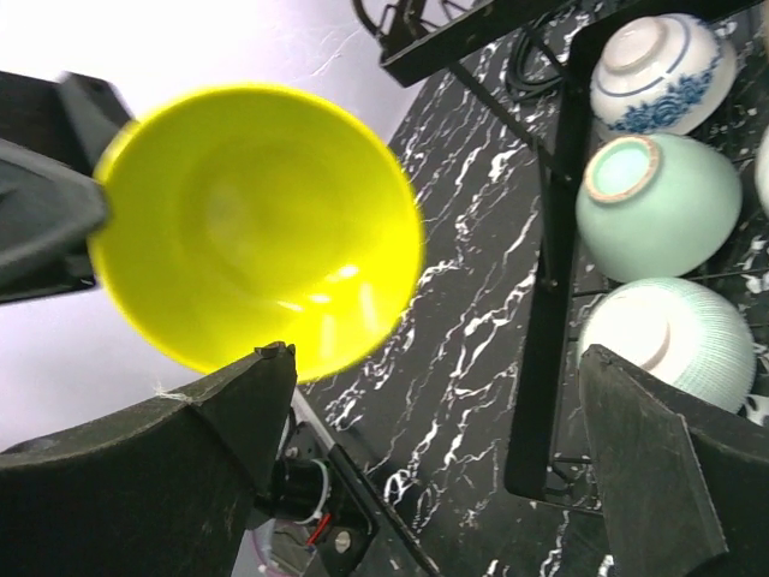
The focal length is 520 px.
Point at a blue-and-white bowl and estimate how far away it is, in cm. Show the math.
Pixel: (662, 81)
Edge pixels: (591, 80), (736, 69)
Apparent size = √((736 − 591)² + (80 − 69)²) = 145 px
Physical size ≈ 10.8 cm
Depth = focal length × physical size ÷ apparent size = 520 × 10.8 ÷ 145 = 38.7 cm
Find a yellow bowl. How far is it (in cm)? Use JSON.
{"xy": [258, 243], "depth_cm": 22.4}
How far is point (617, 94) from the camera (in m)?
0.408
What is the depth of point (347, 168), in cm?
21.2
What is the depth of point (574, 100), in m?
0.460
